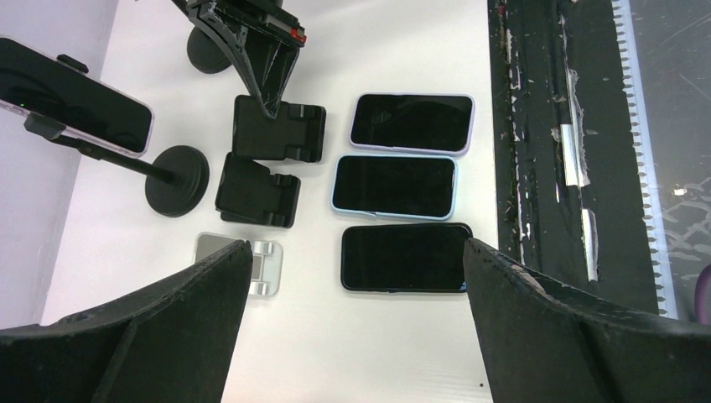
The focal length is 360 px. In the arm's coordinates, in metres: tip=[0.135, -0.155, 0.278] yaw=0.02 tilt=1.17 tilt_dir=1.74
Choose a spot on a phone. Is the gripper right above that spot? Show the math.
Phone: at (45, 88)
Spot straight below the gripper: (443, 279)
Offset right in the picture ≈ -0.348 m
Offset up in the picture ≈ 0.184 m
Picture right, in the arm's axes = (cos(yaw), sin(yaw)) = (cos(0.02), sin(0.02)) = (1.000, 0.020)
Picture up, in the arm's axes = (-sin(yaw), cos(yaw)) = (-0.020, 1.000)
Move = offset right × picture right + offset up × picture up = -0.348 × (1.000, 0.020) + 0.184 × (-0.020, 1.000) = (-0.352, 0.177) m
New position = tip + move = (0.135, -0.155) + (-0.352, 0.177) = (-0.217, 0.022) m
Length of the move = √((-0.352)² + 0.177²) = 0.394 m
Lined up (within 0.02 m)? 0.394 ≥ 0.02, so no
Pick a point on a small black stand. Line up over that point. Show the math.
Small black stand: at (257, 195)
Spot straight below the gripper: (443, 279)
Offset right in the picture ≈ -0.212 m
Offset up in the picture ≈ 0.105 m
Picture right, in the arm's axes = (cos(yaw), sin(yaw)) = (cos(0.02), sin(0.02)) = (1.000, 0.020)
Picture up, in the arm's axes = (-sin(yaw), cos(yaw)) = (-0.020, 1.000)
Move = offset right × picture right + offset up × picture up = -0.212 × (1.000, 0.020) + 0.105 × (-0.020, 1.000) = (-0.214, 0.101) m
New position = tip + move = (0.135, -0.155) + (-0.214, 0.101) = (-0.079, -0.054) m
Length of the move = √((-0.214)² + 0.101²) = 0.237 m
Lined up already (within 0.02 m)? 0.237 ≥ 0.02, so no
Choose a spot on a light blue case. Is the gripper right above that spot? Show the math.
Light blue case: at (383, 155)
Spot straight below the gripper: (443, 279)
Offset right in the picture ≈ -0.063 m
Offset up in the picture ≈ 0.150 m
Picture right, in the arm's axes = (cos(yaw), sin(yaw)) = (cos(0.02), sin(0.02)) = (1.000, 0.020)
Picture up, in the arm's axes = (-sin(yaw), cos(yaw)) = (-0.020, 1.000)
Move = offset right × picture right + offset up × picture up = -0.063 × (1.000, 0.020) + 0.150 × (-0.020, 1.000) = (-0.066, 0.149) m
New position = tip + move = (0.135, -0.155) + (-0.066, 0.149) = (0.069, -0.006) m
Length of the move = √((-0.066)² + 0.149²) = 0.163 m
Lined up (within 0.02 m)? 0.163 ≥ 0.02, so no
